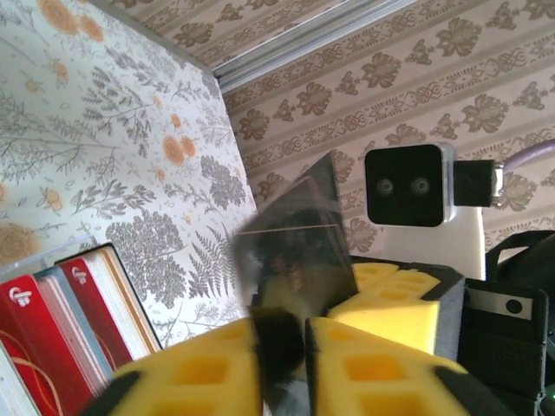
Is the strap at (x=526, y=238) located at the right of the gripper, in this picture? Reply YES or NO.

YES

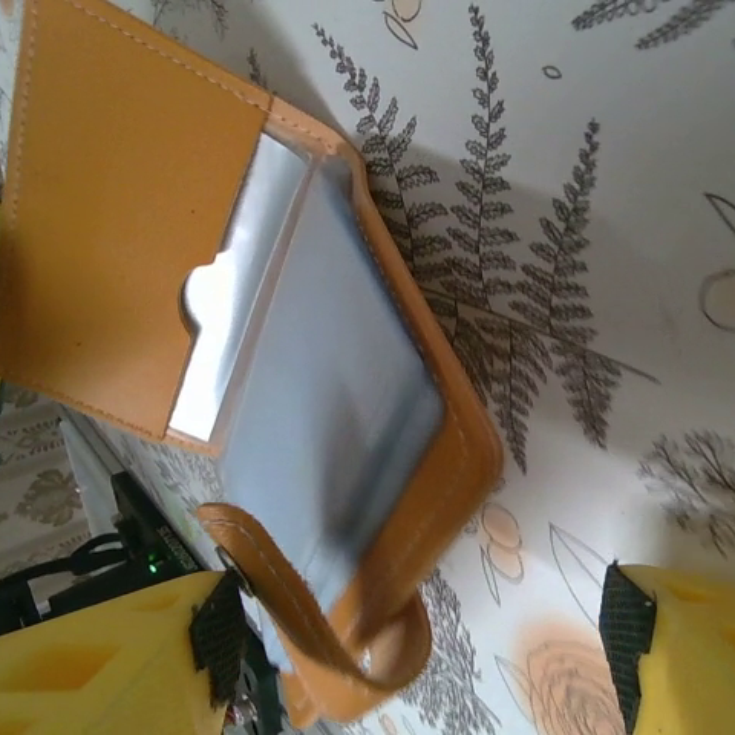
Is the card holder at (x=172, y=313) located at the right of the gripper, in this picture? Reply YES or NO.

NO

